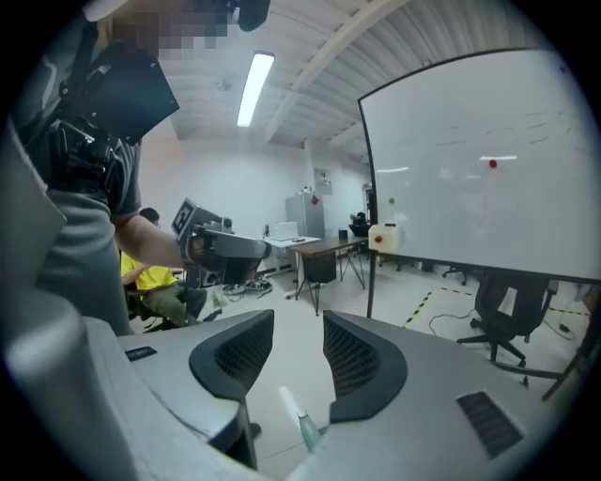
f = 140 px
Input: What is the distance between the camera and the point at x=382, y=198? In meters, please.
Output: 0.72 meters
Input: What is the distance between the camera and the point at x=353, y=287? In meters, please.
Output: 2.28 meters
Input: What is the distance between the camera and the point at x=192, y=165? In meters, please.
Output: 2.41 meters
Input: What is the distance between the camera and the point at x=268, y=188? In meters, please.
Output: 3.20 meters
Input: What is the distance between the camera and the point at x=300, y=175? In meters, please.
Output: 3.60 meters
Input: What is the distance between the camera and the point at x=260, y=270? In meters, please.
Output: 3.26 meters
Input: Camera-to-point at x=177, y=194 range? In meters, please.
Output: 2.31 meters
